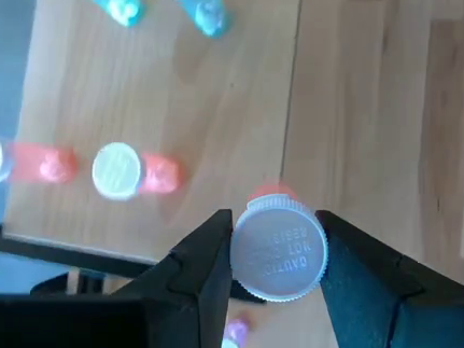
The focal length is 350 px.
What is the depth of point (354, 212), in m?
0.343
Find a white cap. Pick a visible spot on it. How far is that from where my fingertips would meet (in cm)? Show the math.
Where the fingertips would meet: pixel (280, 227), depth ≈ 11.0 cm
White cap: pixel (117, 164), depth ≈ 16.9 cm
Ahead = object depth - fingertip depth = 16.9 - 11.0 = 5.9 cm
Right of the fingertips ≈ -7.3 cm
Down from the fingertips ≈ -2.0 cm
Distance = √(ahead² + right² + down²) = √(5.9² + (-7.3)² + (-2.0)²) = 9.6 cm
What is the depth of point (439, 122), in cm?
33.2
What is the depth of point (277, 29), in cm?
21.7
